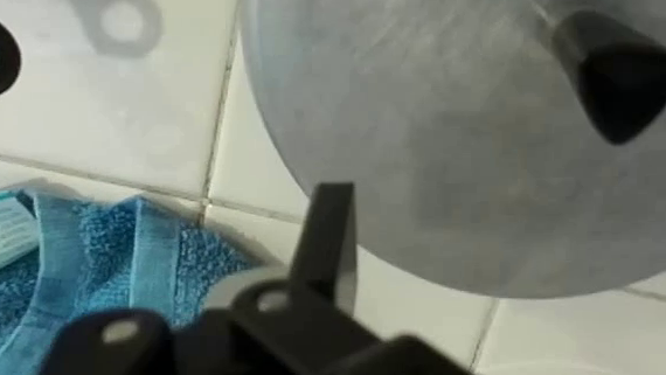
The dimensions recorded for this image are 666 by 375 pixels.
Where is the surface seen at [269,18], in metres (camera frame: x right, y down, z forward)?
(-0.013, -0.035, 0.179)

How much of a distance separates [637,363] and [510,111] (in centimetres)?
18.1

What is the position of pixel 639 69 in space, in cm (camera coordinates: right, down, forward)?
(6.0, -2.3, 16.2)

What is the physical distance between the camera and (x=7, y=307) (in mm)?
313

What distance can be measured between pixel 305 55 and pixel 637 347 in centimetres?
20.7

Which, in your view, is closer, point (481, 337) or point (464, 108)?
point (464, 108)

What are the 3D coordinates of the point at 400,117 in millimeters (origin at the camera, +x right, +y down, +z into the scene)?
(15, -16, 191)

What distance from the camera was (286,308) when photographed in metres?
0.118

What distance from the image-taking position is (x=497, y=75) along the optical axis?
184 millimetres

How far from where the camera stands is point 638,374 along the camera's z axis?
1.083ft

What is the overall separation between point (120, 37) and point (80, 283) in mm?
85

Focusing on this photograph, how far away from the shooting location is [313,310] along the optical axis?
4.61 inches

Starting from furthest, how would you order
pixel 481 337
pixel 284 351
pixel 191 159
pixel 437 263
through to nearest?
pixel 481 337 > pixel 191 159 > pixel 437 263 > pixel 284 351

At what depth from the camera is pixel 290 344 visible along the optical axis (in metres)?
0.110

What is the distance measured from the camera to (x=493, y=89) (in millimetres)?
186

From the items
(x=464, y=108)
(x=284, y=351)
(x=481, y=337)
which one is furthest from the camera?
(x=481, y=337)

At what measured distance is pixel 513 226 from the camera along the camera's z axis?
8.18 inches

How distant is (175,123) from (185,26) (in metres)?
0.035

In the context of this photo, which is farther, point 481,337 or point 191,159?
point 481,337

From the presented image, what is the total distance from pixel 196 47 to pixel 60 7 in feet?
0.143

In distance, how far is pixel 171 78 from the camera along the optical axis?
0.940ft

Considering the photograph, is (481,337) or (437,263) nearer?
(437,263)

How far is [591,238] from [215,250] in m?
0.137
